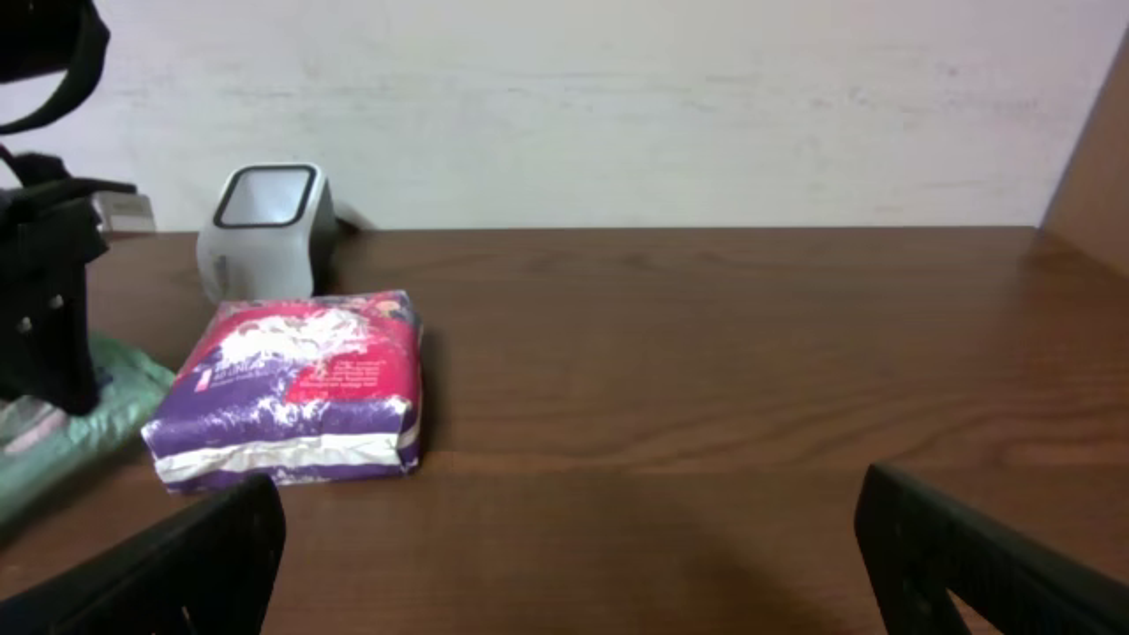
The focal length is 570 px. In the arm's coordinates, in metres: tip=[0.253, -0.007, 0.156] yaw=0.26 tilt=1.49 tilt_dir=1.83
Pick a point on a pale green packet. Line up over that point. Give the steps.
Pale green packet: pixel (53, 441)
Where the gripper would land: below the image
Error right in the image ~ -0.272 m
Error up in the image ~ 0.163 m
Image right, in the arm's axes = (cos(yaw), sin(yaw)) = (cos(0.26), sin(0.26)) = (0.966, 0.257)
Image up, in the arm's axes = (-sin(yaw), cos(yaw)) = (-0.257, 0.966)
Move = error right * image right + error up * image up = -0.272 * (0.966, 0.257) + 0.163 * (-0.257, 0.966) = (-0.305, 0.088) m
New position = tip + move = (0.253, -0.007) + (-0.305, 0.088) = (-0.052, 0.081) m
Length of the move = sqrt((-0.305)**2 + 0.088**2) = 0.317 m
Lined up before moving (within 0.02 m)? 0.317 >= 0.02, so no
